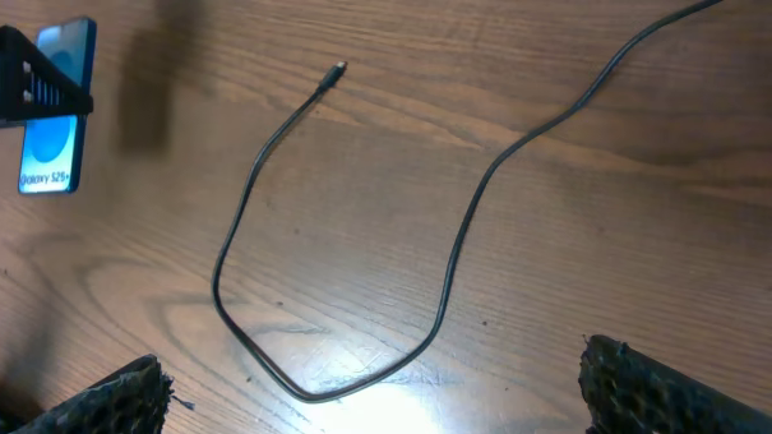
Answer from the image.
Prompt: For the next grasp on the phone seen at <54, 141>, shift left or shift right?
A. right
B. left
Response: B. left

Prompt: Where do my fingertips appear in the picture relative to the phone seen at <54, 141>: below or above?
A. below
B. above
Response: A. below

